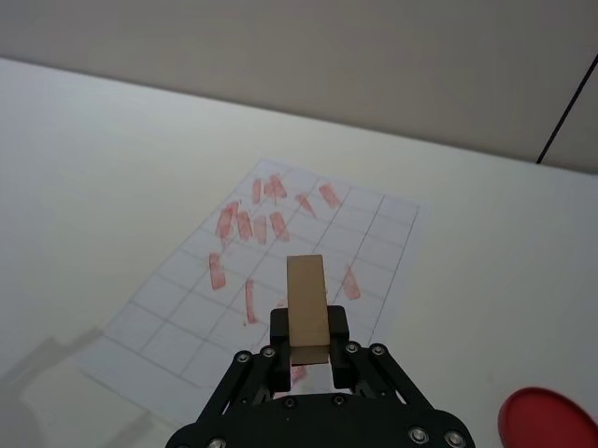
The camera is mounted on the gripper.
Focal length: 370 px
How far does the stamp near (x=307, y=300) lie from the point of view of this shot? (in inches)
approximately 6.7 in
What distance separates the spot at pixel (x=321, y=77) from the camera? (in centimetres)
approximately 47.1 cm
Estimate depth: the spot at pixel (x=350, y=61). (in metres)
approximately 0.444 m
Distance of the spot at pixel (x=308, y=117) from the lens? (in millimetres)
approximately 512 mm
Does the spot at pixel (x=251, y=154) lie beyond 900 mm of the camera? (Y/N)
N
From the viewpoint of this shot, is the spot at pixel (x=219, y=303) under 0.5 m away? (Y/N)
Y
